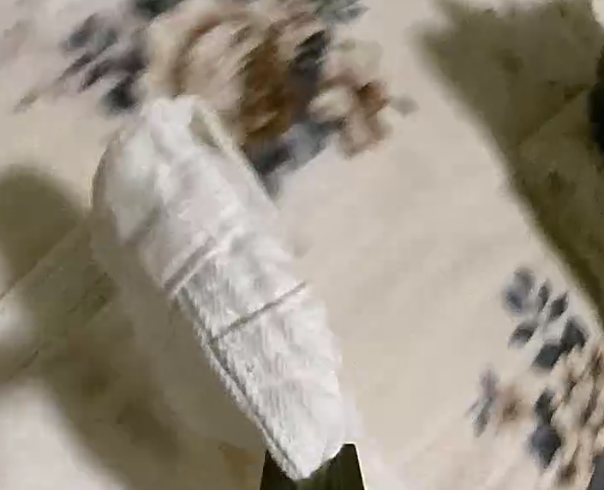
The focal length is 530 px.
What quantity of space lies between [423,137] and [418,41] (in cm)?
8.1

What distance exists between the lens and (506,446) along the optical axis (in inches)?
12.36

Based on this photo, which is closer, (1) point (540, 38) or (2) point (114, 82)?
(2) point (114, 82)

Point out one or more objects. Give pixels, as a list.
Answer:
- white textured pants [214,261]

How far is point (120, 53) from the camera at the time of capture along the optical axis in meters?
0.29

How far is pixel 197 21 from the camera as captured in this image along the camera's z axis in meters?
0.31

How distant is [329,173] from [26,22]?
0.692ft

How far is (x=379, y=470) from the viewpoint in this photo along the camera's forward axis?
286 mm

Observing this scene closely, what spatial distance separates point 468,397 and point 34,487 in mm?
265

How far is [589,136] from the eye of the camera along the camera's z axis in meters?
0.37

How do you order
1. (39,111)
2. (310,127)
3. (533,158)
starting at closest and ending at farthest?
(39,111) < (310,127) < (533,158)

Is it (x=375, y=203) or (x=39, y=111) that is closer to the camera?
(x=39, y=111)

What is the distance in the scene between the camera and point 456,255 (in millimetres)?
328

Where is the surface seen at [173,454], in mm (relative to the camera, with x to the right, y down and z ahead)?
(-70, 110, 259)

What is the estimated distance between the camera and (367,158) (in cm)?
32.1

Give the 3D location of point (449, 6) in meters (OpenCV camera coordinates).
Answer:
(0.116, -0.196, 0.383)

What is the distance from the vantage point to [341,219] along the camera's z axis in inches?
12.07

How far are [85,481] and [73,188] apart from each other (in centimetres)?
15.8
